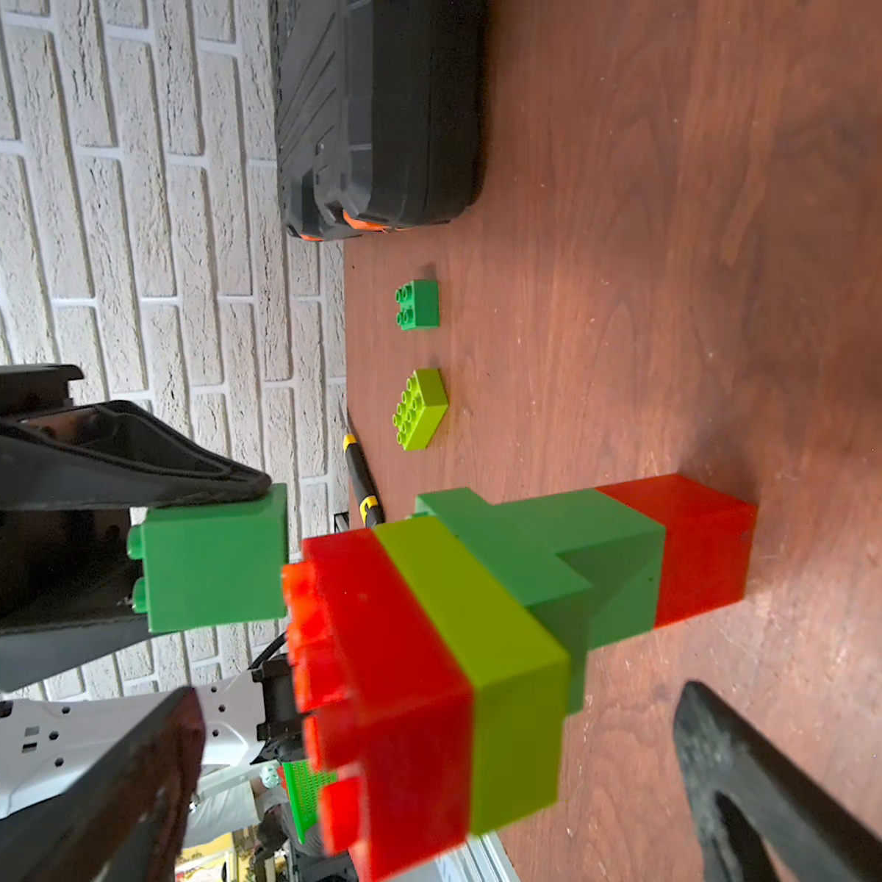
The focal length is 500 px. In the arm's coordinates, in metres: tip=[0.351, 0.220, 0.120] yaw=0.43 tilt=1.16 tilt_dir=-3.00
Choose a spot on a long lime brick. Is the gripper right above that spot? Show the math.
Long lime brick: pixel (506, 650)
Spot straight below the gripper: (803, 593)
Offset right in the image: about 0.004 m
Offset up in the image: about 0.014 m (as if seen from straight overhead; perspective puts the point's pixel below the landing spot)
Image right, in the arm's axes = (cos(yaw), sin(yaw)) = (cos(0.43), sin(0.43)) = (0.909, 0.417)
Image up, in the arm's axes = (-sin(yaw), cos(yaw)) = (-0.417, 0.909)
Move = offset right * image right + offset up * image up = 0.004 * (0.909, 0.417) + 0.014 * (-0.417, 0.909) = (-0.002, 0.014) m
Goal = tip + move = (0.351, 0.220) + (-0.002, 0.014) = (0.349, 0.234) m
Length of the move = sqrt((-0.002)^2 + 0.014^2) = 0.014 m
Lined up (within 0.02 m)? 0.014 < 0.02, so yes
